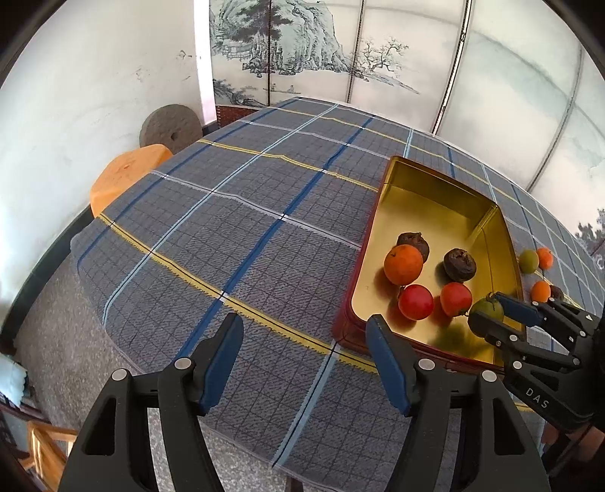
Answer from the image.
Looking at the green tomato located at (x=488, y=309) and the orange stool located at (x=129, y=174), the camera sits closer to the green tomato.
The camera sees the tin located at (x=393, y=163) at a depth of 26.7 centimetres.
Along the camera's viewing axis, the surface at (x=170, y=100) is 108.4 centimetres out.
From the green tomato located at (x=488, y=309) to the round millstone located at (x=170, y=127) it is 163.6 centimetres.
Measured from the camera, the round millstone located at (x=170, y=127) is 112.6 centimetres away.
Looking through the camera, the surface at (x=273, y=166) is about 30.9 centimetres away.
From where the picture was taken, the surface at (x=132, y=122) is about 94.5 centimetres away.
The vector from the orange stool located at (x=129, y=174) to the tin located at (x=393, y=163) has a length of 76.1 centimetres.
